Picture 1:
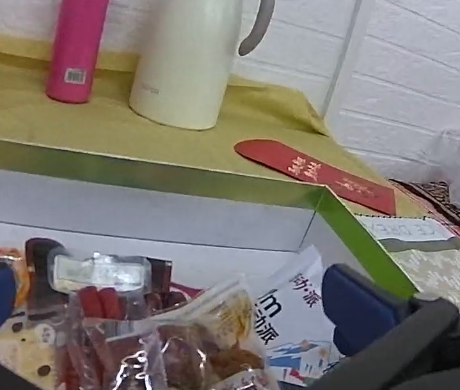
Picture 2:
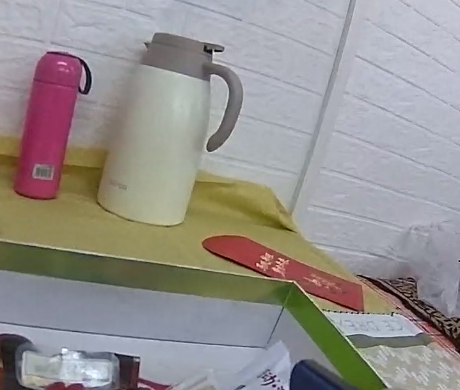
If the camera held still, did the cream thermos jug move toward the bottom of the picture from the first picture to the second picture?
Yes.
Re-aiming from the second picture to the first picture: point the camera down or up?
Down.
